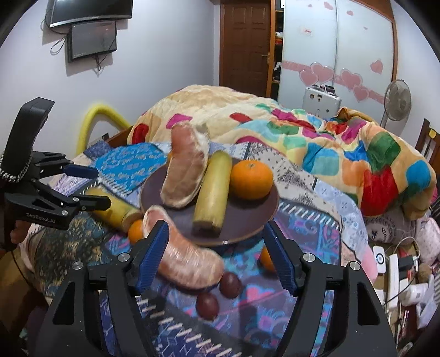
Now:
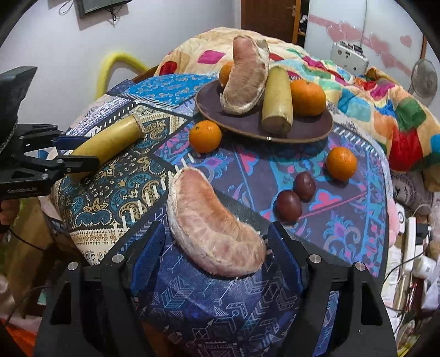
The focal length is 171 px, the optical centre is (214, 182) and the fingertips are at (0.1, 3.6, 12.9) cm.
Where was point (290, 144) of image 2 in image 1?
[219, 244]
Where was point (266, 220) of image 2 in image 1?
[187, 315]
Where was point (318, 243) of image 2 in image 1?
[238, 336]
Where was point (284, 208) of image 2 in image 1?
[201, 308]
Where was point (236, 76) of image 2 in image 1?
[174, 170]
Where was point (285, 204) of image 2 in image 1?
[202, 305]
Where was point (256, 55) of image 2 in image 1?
[194, 145]
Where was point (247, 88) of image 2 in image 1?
[185, 181]
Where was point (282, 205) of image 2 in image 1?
[199, 306]
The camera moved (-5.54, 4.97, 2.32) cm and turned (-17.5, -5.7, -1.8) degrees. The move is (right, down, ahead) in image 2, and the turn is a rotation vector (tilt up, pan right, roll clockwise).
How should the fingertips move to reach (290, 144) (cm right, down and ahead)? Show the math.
Same point in image 1: (219, 244)
Lens distortion: too large to triangulate
Depth by eye: about 17.9 cm
Right of the camera: about 8.7 cm
Down from the camera: about -4.4 cm
Offset = (right, down, depth) - fingertips = (8.7, -4.4, 17.9) - (0.1, 3.6, 12.9) = (8.6, -8.0, 5.0) cm
If I closed now, would that point be between the fingertips? no
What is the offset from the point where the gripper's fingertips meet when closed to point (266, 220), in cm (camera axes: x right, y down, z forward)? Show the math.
Same point in image 1: (187, 315)
Lens distortion: too large to triangulate
Depth by eye: about 13.0 cm
Right of the camera: about 4.1 cm
Down from the camera: about 3.1 cm
Offset = (right, down, depth) - fingertips = (4.1, 3.1, 13.0) - (0.1, 3.6, 12.9) = (4.0, -0.5, 0.1) cm
If I closed now, would that point be between the fingertips? maybe
